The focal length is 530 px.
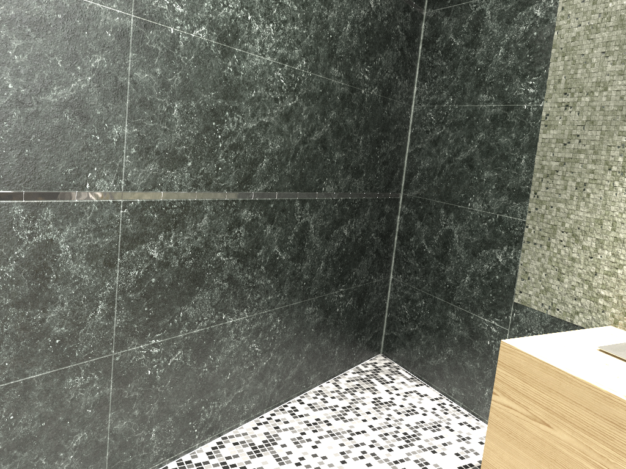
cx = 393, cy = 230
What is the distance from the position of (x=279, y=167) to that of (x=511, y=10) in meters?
1.41

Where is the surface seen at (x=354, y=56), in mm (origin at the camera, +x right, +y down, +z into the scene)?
(-196, -881, 2701)

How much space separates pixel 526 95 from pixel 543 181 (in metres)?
0.44

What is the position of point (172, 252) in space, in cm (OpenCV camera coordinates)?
(-80, 8, 193)

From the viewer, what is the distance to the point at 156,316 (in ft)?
6.31

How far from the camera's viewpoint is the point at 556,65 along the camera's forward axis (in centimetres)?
244

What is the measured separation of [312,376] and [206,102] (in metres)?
1.58

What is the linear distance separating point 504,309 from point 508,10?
151cm

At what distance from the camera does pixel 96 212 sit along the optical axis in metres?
1.66

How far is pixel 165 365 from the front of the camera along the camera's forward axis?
2.00 m

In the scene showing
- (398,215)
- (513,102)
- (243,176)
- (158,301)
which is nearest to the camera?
(158,301)

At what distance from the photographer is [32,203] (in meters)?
1.49

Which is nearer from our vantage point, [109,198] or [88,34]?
[88,34]

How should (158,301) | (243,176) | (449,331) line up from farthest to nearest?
(449,331), (243,176), (158,301)

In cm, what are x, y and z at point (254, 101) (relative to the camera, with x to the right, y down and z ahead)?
(-56, -52, 215)

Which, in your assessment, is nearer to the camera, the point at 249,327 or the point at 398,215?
the point at 249,327

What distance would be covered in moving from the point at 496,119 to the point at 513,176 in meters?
0.33

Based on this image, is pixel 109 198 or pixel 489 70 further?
pixel 489 70

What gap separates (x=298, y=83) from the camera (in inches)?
93.3

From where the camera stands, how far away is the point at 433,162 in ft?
10.4

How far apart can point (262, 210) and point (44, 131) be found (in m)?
0.94

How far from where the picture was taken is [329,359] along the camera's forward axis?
3002mm

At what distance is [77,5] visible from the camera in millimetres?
1501
